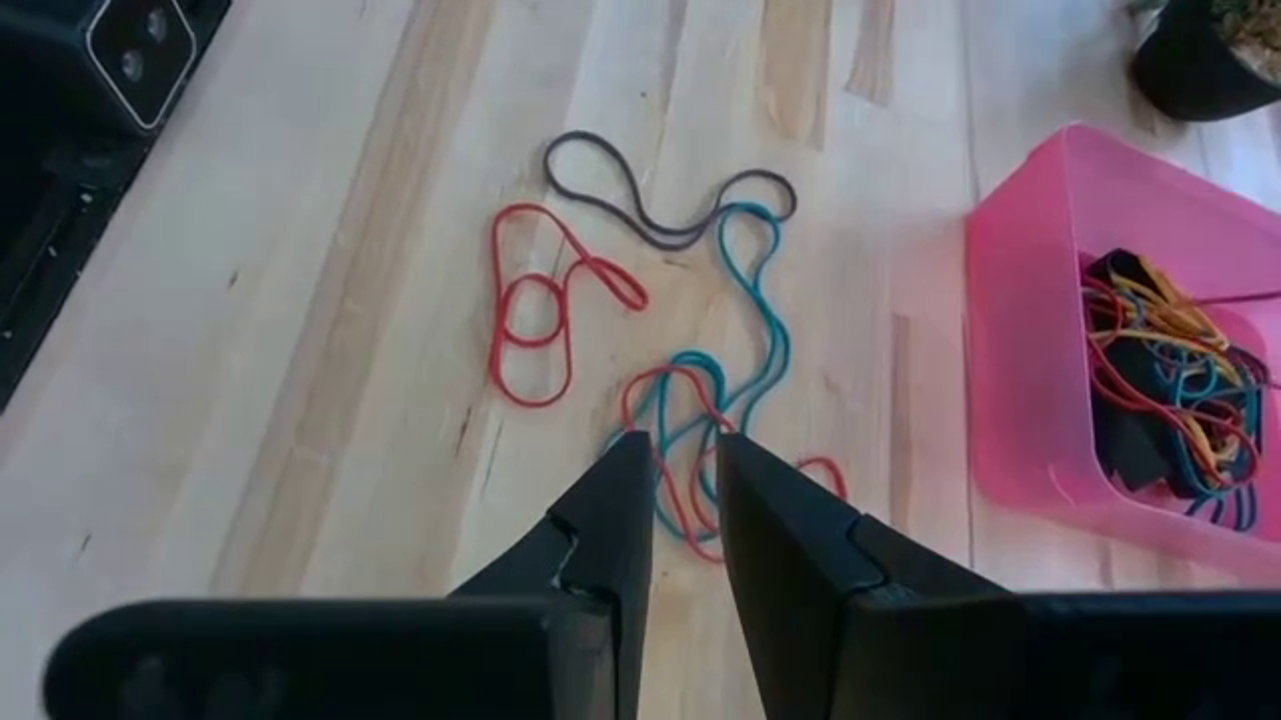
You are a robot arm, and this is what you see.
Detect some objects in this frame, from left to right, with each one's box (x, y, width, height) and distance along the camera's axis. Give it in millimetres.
- black electronic device: [0, 0, 230, 408], 197 mm
- red rubber band: [620, 364, 229, 200], 253 mm
- pink plastic bin: [967, 126, 314, 456], 347 mm
- red rubber band: [1083, 276, 176, 210], 313 mm
- black plant pot: [1131, 0, 150, 120], 433 mm
- blue rubber band: [1171, 348, 90, 184], 350 mm

